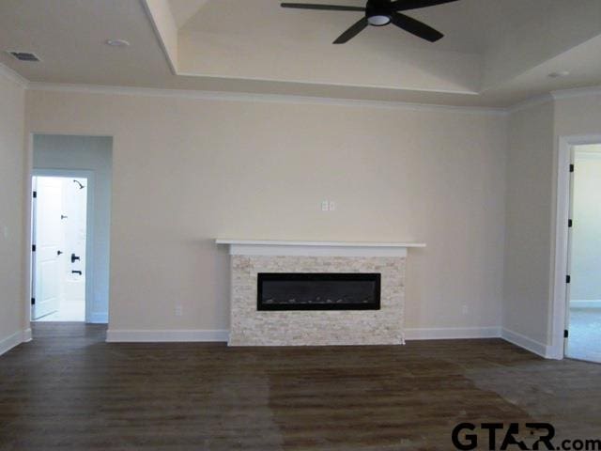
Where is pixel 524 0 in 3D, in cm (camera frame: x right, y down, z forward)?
(192, -193, 367)

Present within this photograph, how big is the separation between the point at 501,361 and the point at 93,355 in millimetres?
4188

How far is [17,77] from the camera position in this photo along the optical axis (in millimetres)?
4402

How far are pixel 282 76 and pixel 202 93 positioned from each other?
1001 millimetres

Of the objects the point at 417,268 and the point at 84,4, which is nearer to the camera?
the point at 84,4

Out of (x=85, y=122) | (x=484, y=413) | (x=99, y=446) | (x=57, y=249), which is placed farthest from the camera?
(x=57, y=249)

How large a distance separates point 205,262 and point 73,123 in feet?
6.89

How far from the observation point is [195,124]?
4.84 m

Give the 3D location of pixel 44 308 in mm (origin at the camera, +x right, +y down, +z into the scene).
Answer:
(-3638, 1182, 6074)

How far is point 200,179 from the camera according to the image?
4863 mm

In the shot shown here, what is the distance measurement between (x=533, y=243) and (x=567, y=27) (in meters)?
2.31

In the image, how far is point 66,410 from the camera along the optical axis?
10.3 ft

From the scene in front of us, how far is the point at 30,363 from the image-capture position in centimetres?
407

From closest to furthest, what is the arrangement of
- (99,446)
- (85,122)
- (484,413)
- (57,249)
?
1. (99,446)
2. (484,413)
3. (85,122)
4. (57,249)

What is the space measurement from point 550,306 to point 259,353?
315 centimetres

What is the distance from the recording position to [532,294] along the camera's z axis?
4820 millimetres

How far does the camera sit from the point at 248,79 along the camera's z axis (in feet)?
14.3

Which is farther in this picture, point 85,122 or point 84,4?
point 85,122

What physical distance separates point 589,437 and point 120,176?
15.8 feet

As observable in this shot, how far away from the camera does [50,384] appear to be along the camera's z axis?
3.58m

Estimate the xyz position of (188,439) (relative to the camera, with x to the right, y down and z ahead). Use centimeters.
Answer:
(-73, 139, 277)

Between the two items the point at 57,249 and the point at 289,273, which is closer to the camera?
the point at 289,273

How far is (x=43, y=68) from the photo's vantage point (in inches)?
164
